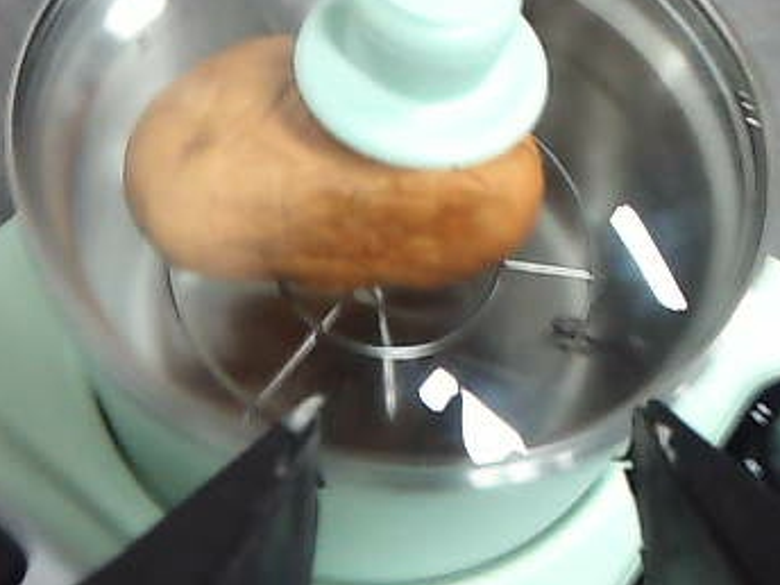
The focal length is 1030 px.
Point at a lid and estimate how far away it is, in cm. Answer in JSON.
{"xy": [157, 10], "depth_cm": 23.0}
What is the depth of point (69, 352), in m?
0.264
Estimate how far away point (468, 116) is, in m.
0.195
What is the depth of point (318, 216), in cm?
22.0
